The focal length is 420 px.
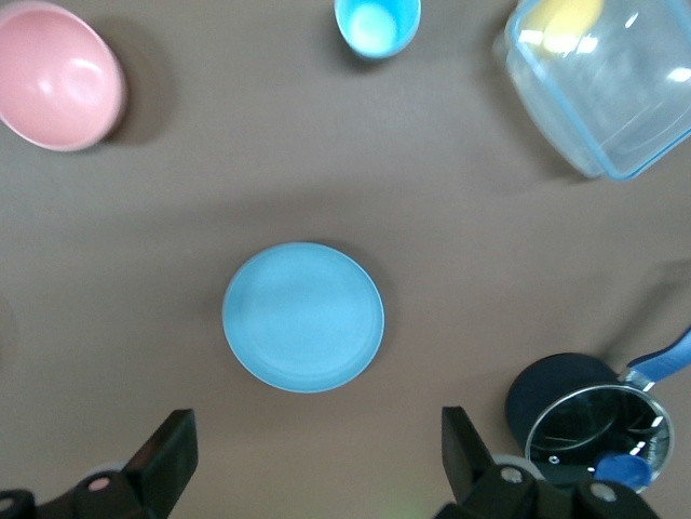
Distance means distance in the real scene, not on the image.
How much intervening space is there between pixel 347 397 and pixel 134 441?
312mm

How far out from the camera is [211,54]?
0.458m

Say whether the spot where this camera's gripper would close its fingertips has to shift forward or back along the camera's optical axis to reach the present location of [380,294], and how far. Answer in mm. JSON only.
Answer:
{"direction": "forward", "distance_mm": 365}

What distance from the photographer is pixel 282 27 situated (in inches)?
17.74

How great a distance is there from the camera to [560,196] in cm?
49.5

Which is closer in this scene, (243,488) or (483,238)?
(483,238)

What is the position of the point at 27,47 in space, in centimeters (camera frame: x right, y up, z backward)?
(-33.5, 22.3, -43.3)

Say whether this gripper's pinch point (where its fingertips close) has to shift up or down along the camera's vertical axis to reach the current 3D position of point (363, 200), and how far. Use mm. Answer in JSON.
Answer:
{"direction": "up", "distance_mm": 132}

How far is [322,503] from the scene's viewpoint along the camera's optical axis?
24.15 inches

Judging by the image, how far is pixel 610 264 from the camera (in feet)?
1.692

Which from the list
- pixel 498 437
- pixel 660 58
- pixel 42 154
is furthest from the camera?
pixel 498 437

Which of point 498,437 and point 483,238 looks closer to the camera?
point 483,238

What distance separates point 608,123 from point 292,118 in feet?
1.113

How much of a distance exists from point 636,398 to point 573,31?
1.350 ft

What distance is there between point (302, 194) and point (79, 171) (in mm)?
268

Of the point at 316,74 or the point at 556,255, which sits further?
the point at 556,255

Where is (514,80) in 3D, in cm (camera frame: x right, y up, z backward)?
(17.7, 19.2, -44.2)

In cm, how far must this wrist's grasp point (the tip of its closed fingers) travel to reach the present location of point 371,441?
46.6

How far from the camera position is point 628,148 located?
42.8 cm

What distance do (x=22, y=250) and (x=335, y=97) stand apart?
0.432 m

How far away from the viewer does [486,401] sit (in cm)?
56.7

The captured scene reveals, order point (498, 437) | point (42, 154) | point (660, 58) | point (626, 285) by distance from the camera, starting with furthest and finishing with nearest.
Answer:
point (498, 437) → point (626, 285) → point (42, 154) → point (660, 58)

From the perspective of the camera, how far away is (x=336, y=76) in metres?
0.463

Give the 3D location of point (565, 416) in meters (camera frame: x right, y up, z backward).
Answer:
(0.277, -0.198, -0.528)

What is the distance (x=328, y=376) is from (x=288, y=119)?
326 mm

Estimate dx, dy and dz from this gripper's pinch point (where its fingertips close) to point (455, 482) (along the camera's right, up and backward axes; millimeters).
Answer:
(44, -10, 33)

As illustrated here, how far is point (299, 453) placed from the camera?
0.592 metres
